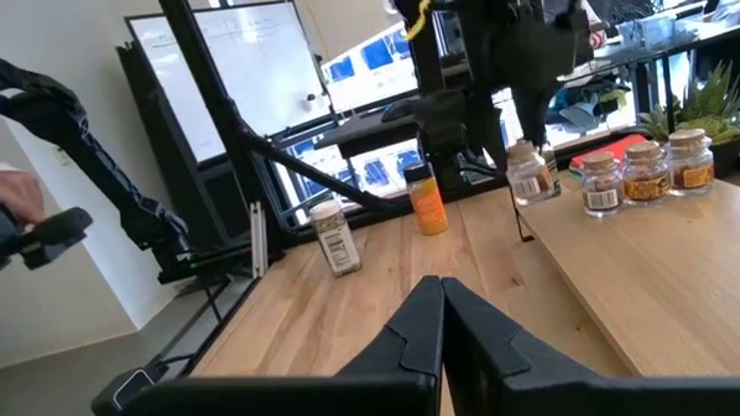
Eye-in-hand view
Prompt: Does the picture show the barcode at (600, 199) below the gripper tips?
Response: Nope.

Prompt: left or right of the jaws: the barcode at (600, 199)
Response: Right.

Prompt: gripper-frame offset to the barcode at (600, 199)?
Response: 19.3 centimetres to the right, then 6.7 centimetres down, then 30.2 centimetres forward.

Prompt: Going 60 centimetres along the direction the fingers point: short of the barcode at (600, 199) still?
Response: Nope.

